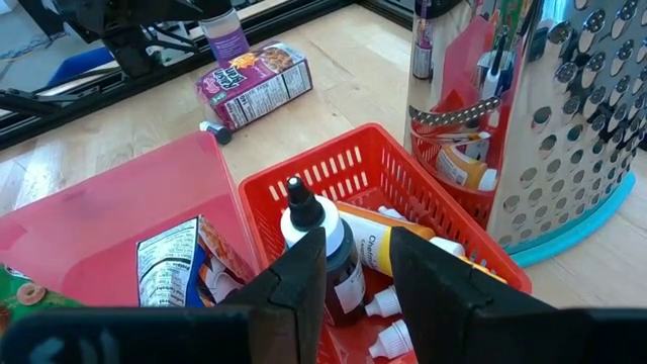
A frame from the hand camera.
**Is the red slotted basket at pixel (406, 202) positioned less than 20 centimeters from the arm's fingertips?**
Yes

